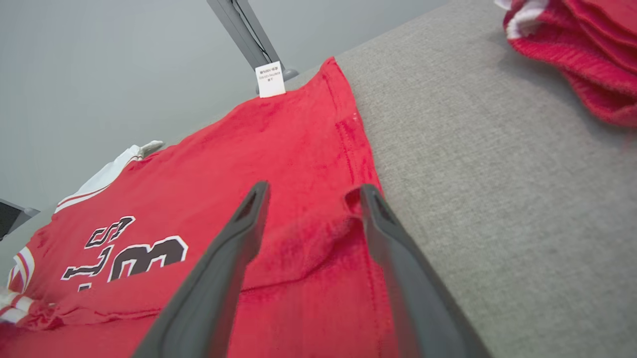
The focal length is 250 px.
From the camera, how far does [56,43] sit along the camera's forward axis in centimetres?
45.8

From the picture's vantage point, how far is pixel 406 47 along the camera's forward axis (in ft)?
0.75

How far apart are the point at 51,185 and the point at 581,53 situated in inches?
46.52

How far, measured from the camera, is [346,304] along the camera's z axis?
0.11 metres

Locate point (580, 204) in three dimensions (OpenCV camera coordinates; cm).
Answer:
(11.5, 1.3, 10.1)

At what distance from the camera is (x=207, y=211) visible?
0.604 feet

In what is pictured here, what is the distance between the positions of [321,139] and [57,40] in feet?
2.11

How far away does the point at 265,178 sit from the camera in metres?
0.18

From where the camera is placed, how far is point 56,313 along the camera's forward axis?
0.576 feet

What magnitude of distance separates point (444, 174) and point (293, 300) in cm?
10.4

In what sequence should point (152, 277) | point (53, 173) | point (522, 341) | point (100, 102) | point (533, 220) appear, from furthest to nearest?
point (53, 173), point (100, 102), point (152, 277), point (533, 220), point (522, 341)

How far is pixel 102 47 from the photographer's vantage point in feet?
1.57

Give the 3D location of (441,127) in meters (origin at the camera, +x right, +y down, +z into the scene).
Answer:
(0.078, -0.031, 0.152)

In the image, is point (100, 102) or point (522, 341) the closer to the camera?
point (522, 341)

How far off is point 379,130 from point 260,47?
46.7cm

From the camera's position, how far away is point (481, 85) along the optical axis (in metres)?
0.16

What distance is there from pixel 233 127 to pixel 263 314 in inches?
6.73

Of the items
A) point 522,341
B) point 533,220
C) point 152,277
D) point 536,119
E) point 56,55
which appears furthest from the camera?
point 56,55

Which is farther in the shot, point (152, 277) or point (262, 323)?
point (152, 277)

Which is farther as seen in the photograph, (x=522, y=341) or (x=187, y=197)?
(x=187, y=197)

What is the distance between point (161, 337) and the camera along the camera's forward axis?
52 millimetres

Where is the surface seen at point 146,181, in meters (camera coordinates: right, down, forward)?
(-0.181, 0.006, 0.255)
